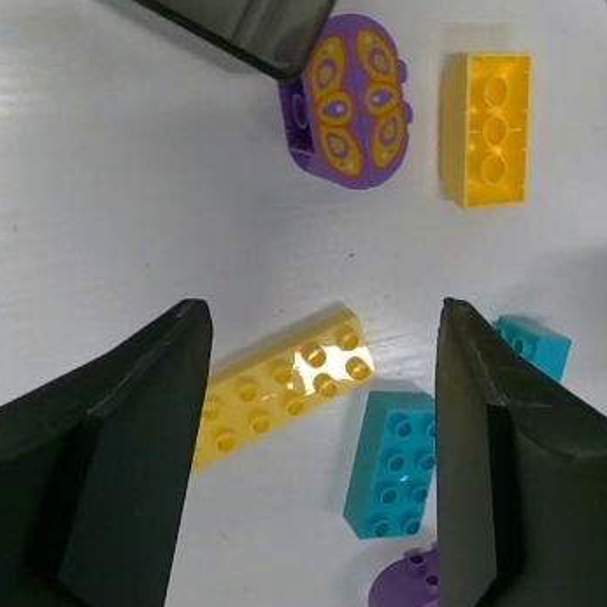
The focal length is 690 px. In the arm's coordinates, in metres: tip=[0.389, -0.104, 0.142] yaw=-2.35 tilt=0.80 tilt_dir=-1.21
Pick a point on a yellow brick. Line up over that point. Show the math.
Yellow brick: pixel (283, 383)
Going straight down, the gripper lands at: (182, 229)
Offset right in the image: about 0.038 m
Offset up in the image: about -0.065 m
Image right, in the arm's axes = (cos(yaw), sin(yaw)) = (cos(-2.35), sin(-2.35)) = (-0.703, -0.711)
Image up, in the arm's axes = (-sin(yaw), cos(yaw)) = (0.711, -0.703)
Move = offset right * image right + offset up * image up = 0.038 * (-0.703, -0.711) + (-0.065) * (0.711, -0.703) = (-0.073, 0.019) m
New position = tip + move = (0.389, -0.104) + (-0.073, 0.019) = (0.316, -0.085) m
Distance to move = sqrt((-0.073)^2 + 0.019^2) = 0.075 m
Lined up before moving (within 0.02 m)? 0.075 >= 0.02, so no
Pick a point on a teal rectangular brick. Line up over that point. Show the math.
Teal rectangular brick: pixel (395, 455)
Going straight down, the gripper lands at: (182, 229)
Offset right in the image: about 0.086 m
Offset up in the image: about -0.102 m
Image right, in the arm's axes = (cos(yaw), sin(yaw)) = (cos(-2.35), sin(-2.35)) = (-0.703, -0.711)
Image up, in the arm's axes = (-sin(yaw), cos(yaw)) = (0.711, -0.703)
Move = offset right * image right + offset up * image up = 0.086 * (-0.703, -0.711) + (-0.102) * (0.711, -0.703) = (-0.133, 0.011) m
New position = tip + move = (0.389, -0.104) + (-0.133, 0.011) = (0.256, -0.093) m
Distance to move = sqrt((-0.133)^2 + 0.011^2) = 0.133 m
Lined up before moving (within 0.02 m)? 0.133 >= 0.02, so no
